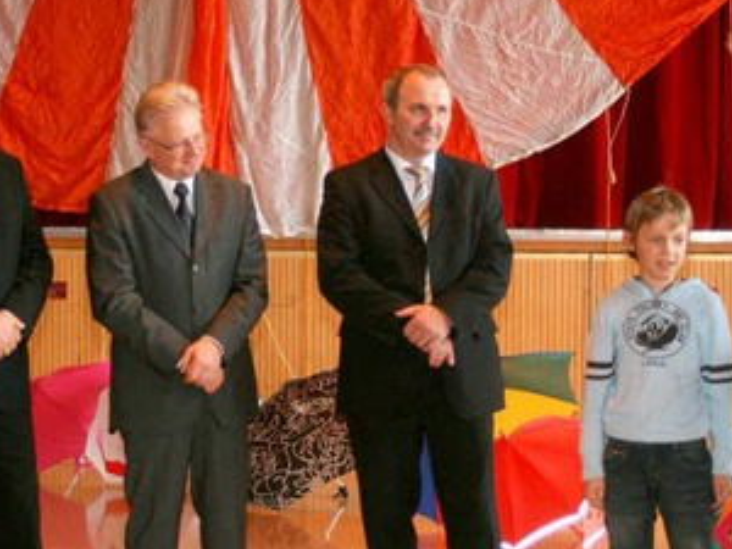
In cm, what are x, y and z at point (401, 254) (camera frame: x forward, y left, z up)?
(494, -8, 5)

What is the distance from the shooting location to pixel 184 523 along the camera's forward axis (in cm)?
708

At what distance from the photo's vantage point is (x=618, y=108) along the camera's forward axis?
8.39m

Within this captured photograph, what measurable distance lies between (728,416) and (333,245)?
1.04m

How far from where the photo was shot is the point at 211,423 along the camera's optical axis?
16.0 ft

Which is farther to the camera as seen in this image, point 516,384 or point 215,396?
point 516,384

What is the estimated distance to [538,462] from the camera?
6.36 meters

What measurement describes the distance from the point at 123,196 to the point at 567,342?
3718mm

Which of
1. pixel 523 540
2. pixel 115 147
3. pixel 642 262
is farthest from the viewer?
pixel 115 147

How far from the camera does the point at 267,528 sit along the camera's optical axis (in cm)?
707

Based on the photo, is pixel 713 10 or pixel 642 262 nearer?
pixel 642 262

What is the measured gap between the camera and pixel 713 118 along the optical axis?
8.33m

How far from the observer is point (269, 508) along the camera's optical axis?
7012mm

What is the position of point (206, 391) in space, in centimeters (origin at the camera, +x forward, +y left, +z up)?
(485, 37, -27)

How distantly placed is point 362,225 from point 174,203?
44 cm

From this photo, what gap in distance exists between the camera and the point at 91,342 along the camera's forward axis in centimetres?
849

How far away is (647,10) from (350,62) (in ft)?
3.46

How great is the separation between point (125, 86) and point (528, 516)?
2.33 meters

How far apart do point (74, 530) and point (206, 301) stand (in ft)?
7.62

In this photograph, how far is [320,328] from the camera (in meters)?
8.37

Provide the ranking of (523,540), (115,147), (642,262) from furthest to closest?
(115,147) > (523,540) > (642,262)

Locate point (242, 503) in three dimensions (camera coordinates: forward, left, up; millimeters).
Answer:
(4939, 288, -537)

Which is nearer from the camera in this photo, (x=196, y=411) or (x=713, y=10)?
(x=196, y=411)
